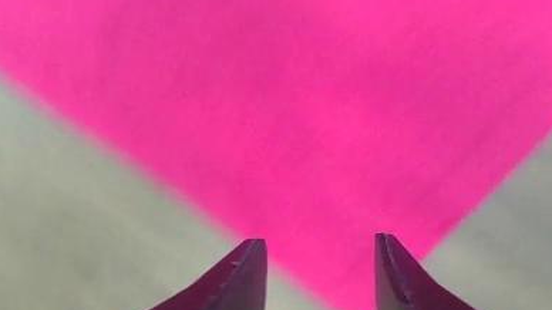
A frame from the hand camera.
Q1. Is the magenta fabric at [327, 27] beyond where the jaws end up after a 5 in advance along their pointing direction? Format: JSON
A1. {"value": false}

